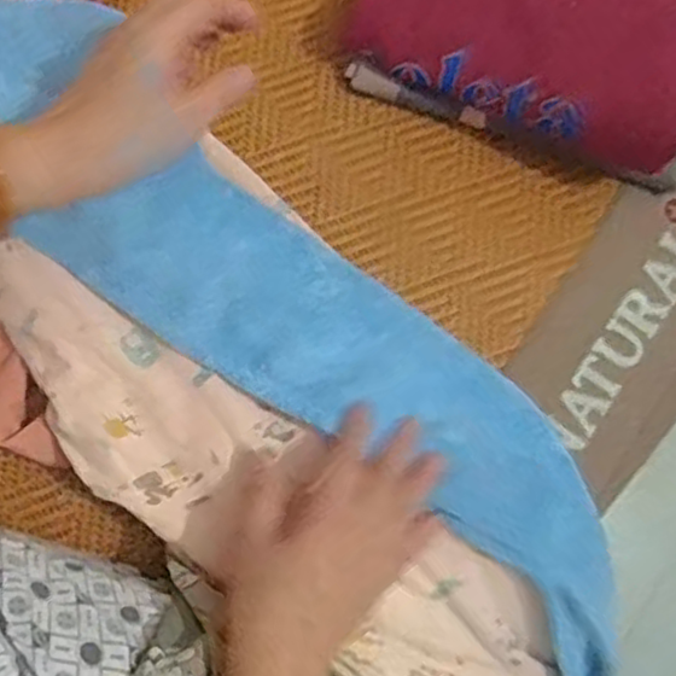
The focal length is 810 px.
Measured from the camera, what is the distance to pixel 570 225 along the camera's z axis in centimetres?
55.7

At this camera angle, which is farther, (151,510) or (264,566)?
(151,510)

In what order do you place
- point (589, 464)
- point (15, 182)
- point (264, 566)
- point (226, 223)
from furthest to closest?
1. point (589, 464)
2. point (226, 223)
3. point (264, 566)
4. point (15, 182)

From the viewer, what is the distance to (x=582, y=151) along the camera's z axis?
520 mm

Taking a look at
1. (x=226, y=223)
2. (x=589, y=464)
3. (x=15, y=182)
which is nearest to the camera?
(x=15, y=182)

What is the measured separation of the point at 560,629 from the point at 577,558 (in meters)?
0.042

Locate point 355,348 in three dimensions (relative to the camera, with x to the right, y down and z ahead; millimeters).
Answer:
(9, 6, 469)

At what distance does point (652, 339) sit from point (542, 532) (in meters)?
0.161

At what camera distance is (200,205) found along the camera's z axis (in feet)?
1.482

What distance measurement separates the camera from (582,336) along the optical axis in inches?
21.59

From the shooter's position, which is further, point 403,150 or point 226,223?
point 403,150

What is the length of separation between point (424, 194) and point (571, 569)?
253 mm

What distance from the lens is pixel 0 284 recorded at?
0.475 m

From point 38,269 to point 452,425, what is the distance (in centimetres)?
26.3

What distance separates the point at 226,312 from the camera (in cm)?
46.2

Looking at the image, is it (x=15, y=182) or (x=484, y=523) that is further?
(x=484, y=523)

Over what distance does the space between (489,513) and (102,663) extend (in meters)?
0.229

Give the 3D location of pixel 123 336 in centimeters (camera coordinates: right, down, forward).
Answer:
(-12.8, -0.1, 47.4)

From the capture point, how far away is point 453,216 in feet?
1.812

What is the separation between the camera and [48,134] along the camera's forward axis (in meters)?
0.373

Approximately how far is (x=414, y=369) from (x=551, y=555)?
0.133 metres

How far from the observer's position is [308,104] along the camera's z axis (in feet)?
1.834

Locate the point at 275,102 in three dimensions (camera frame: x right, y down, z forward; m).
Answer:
(-0.043, -0.162, 0.556)
